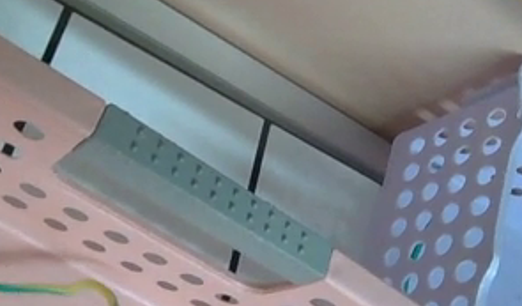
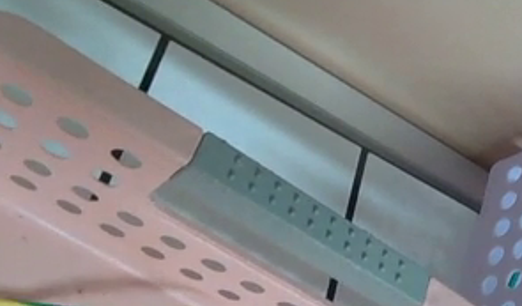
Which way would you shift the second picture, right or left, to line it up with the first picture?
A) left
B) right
A)
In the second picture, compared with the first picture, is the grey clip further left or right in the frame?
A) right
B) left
A)
